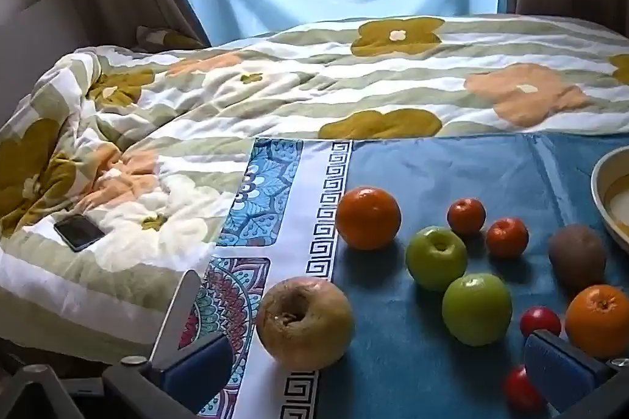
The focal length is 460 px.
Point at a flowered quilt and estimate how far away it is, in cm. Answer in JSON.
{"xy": [143, 144], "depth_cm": 103.3}
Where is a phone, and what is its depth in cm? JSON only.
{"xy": [75, 229], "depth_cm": 81.1}
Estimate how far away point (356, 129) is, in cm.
95.5
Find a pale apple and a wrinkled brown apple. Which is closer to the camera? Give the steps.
Pale apple: pixel (434, 251), depth: about 37.0 cm
Wrinkled brown apple: pixel (306, 323), depth: about 31.9 cm
Comparison: 31.9 < 37.0
Closer: wrinkled brown apple
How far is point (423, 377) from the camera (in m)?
0.339
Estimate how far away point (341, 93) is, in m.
1.091
